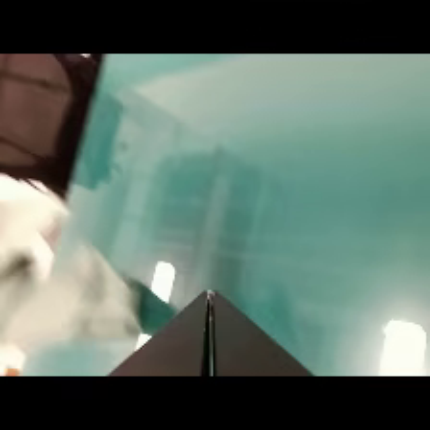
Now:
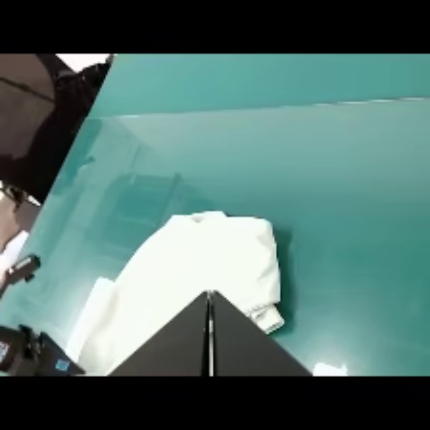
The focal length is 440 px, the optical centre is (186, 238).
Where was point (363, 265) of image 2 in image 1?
[392, 207]
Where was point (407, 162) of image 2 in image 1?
out of view
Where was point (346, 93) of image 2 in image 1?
out of view
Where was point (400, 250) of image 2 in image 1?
out of view
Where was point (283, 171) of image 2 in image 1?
[292, 116]
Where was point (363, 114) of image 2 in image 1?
out of view
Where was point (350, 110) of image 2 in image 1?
out of view
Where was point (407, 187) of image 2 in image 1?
out of view
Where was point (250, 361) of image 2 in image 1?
on the gripper
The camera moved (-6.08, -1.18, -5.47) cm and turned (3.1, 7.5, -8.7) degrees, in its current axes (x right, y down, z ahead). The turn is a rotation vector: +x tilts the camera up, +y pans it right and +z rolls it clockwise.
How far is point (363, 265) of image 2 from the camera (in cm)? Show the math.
Match in image 1: (392, 207)
Lens distortion: small
With the camera's turn undone = (392, 207) rotated by (-3.1, -7.5, 8.7) degrees = (326, 257)
Disparity in x = 326 − 363 = -37 px
Pixels from centre = 326 − 186 = 140 px
Depth = (focal length × move right − pixels from centre × move ahead) ÷ disparity = (440 × (-6.08) − 140 × (-5.47)) ÷ (-37) = (-2675.2 − (-765.8)) ÷ (-37) = -1909.4 ÷ (-37) = 51.6 cm
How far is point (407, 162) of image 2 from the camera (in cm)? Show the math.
Match in image 1: out of view, so can't triangulate
Depth by eye ≈ 54.4 cm
